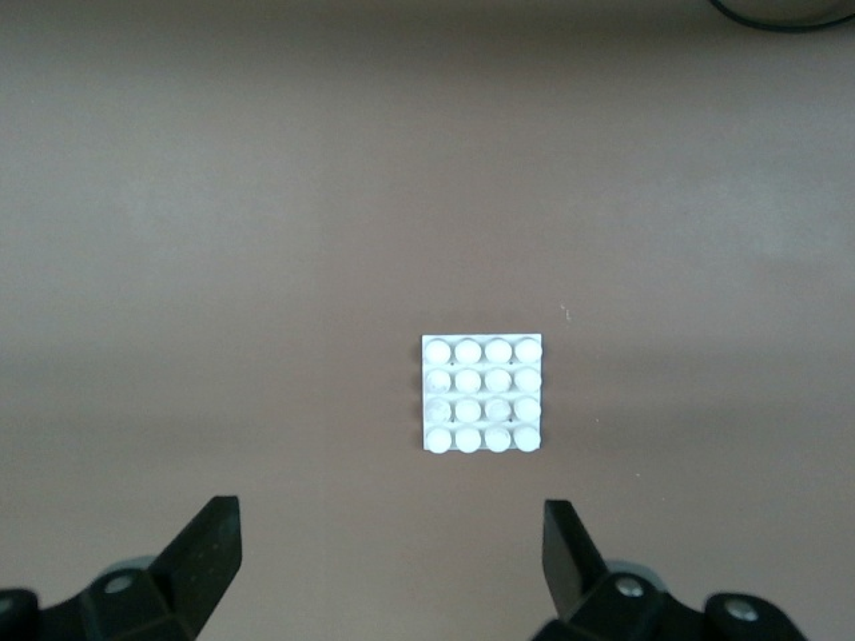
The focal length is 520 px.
The estimated width of the block near [482, 381] is 5.0 inches.
